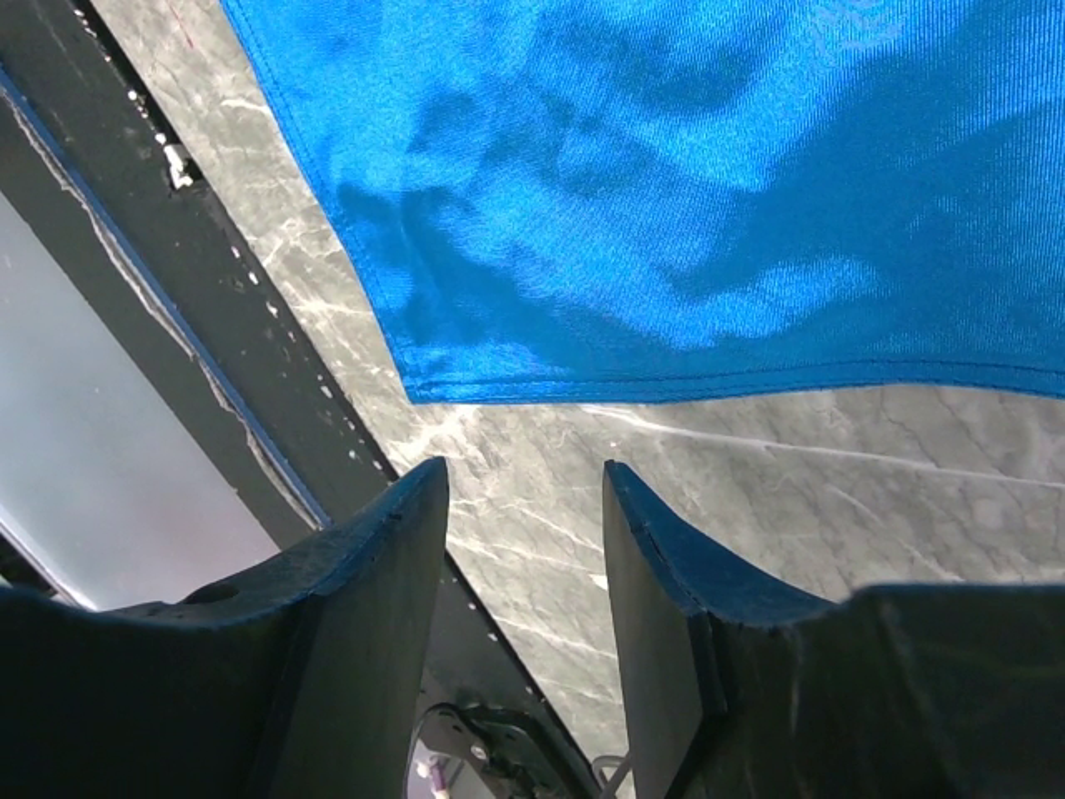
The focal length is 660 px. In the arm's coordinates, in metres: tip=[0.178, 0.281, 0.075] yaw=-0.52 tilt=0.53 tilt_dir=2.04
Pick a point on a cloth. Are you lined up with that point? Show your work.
Cloth: pixel (589, 200)
Going straight down, the gripper lands at: (619, 355)
Offset right in the picture ≈ -0.010 m
Offset up in the picture ≈ 0.045 m
Picture right, in the arm's axes = (cos(yaw), sin(yaw)) = (cos(-0.52), sin(-0.52)) = (0.868, -0.497)
Picture up, in the arm's axes = (-sin(yaw), cos(yaw)) = (0.497, 0.868)
Move = offset right × picture right + offset up × picture up = -0.010 × (0.868, -0.497) + 0.045 × (0.497, 0.868) = (0.014, 0.044) m
New position = tip + move = (0.178, 0.281) + (0.014, 0.044) = (0.192, 0.325) m
Length of the move = √(0.014² + 0.044²) = 0.046 m
Lined up (within 0.02 m)? 0.046 ≥ 0.02, so no
